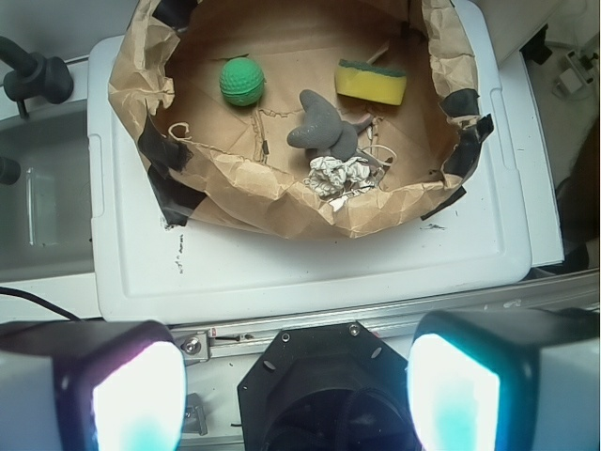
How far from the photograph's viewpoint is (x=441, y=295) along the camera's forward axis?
31.4 centimetres

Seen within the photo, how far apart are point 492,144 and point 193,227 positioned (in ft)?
1.09

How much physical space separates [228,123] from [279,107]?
54mm

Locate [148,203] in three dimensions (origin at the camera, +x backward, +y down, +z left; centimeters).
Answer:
(-32.0, -2.8, 14.3)

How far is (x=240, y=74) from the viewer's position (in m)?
0.29

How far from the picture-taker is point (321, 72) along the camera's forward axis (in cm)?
31.7

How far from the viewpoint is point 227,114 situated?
316mm

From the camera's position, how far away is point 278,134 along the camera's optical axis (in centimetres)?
31.0

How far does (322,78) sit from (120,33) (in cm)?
23.3

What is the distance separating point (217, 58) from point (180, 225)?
179mm

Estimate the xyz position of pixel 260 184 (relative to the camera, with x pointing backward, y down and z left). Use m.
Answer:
(-0.205, -0.030, 0.016)

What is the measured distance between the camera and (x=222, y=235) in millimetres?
317

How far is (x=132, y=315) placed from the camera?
31.2cm

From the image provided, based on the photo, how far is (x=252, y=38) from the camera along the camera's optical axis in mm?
316

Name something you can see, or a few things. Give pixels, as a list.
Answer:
- green ball (241, 82)
